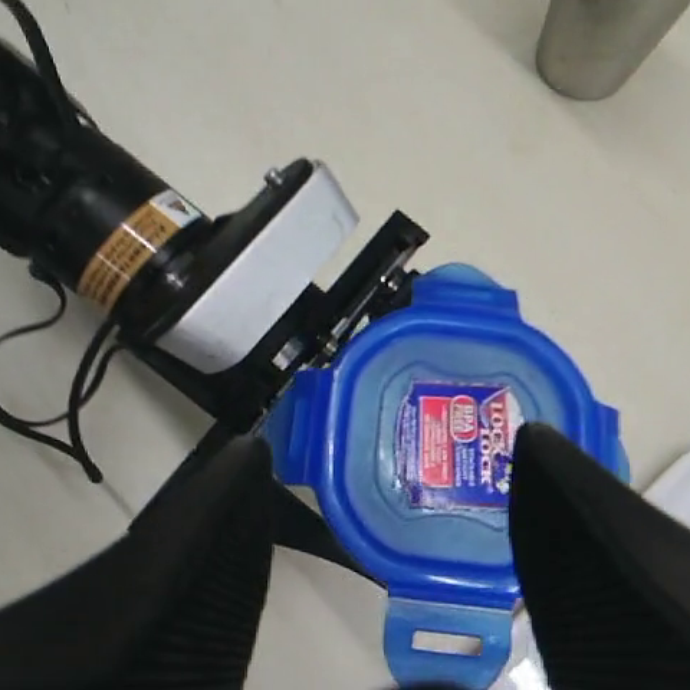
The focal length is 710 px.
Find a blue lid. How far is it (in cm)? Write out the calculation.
Position in the image: (398, 434)
Edges: (356, 559), (583, 377)
Span in pixels = √((583 − 356)² + (559 − 377)²) = 291 px
Physical span ≈ 8.2 cm
Depth = focal length × physical span / span in pixels = 710 × 8.2 / 291 = 20.0 cm
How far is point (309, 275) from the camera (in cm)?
21.9
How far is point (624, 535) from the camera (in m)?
0.080
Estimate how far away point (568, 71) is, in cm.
44.4
